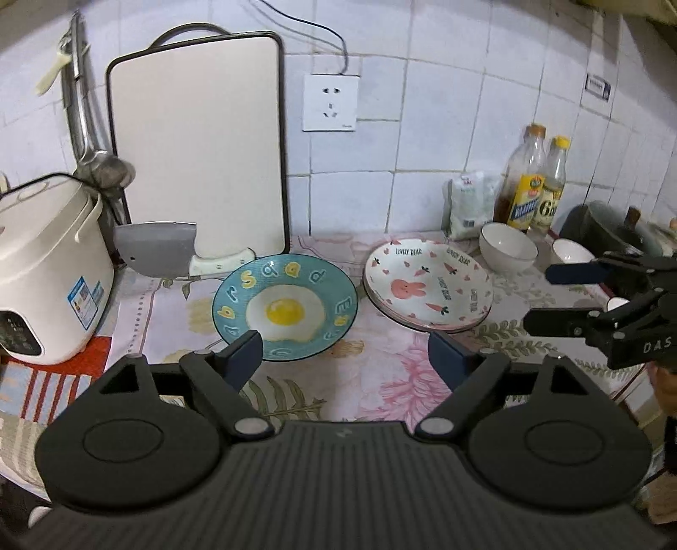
Tell me the distance from the camera to the cutting board at (199, 148). Report lengths in mm. Approximately 409 mm.
whats closer to the camera the cleaver at (157, 250) or the bag at (470, 203) The closer one is the cleaver.
Say which is more distant from the camera: point (549, 179) or the pink rabbit at (404, 289). It's point (549, 179).
Tell which is farther away: point (467, 337) or the dark pot at (609, 231). The dark pot at (609, 231), by depth.
Which is farther away in this picture, point (299, 139) or point (221, 71)? It would be point (299, 139).
In this picture, how far from the camera is point (427, 191)? Report lengths in mm. I'd estimate 579 mm.
How long would a straight line from the bag at (470, 203) to the pink rabbit at (404, 289) be? Report lengths in mm. approx 232 mm
How far into the scene is point (532, 158), counting from the camera? Report lengths in mm. Close to 519 mm.
